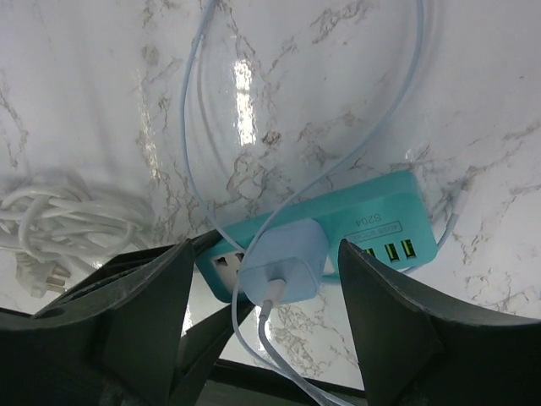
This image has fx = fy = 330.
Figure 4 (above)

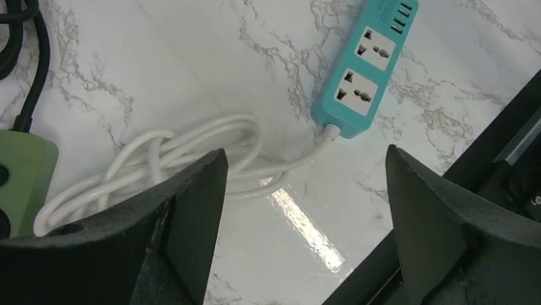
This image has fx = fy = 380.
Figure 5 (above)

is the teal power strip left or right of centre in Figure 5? Right.
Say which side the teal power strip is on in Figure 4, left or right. Right.
